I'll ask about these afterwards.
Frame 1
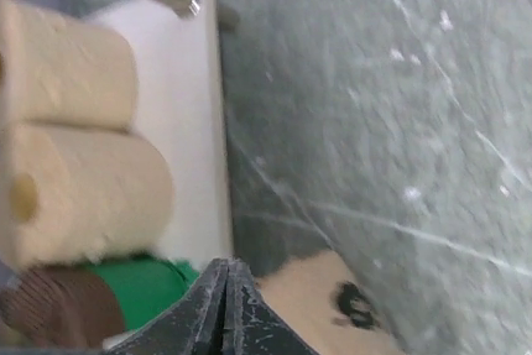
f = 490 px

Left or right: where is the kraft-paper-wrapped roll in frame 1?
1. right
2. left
2
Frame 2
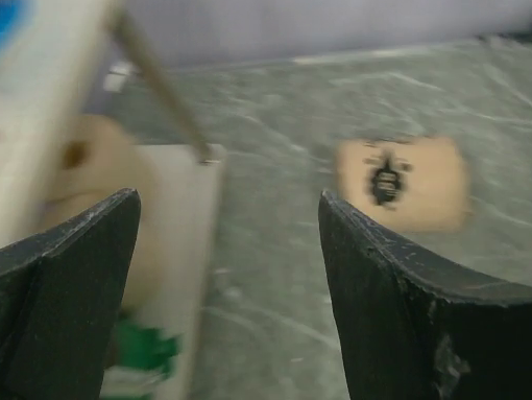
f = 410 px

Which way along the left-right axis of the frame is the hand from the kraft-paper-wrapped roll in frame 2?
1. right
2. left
2
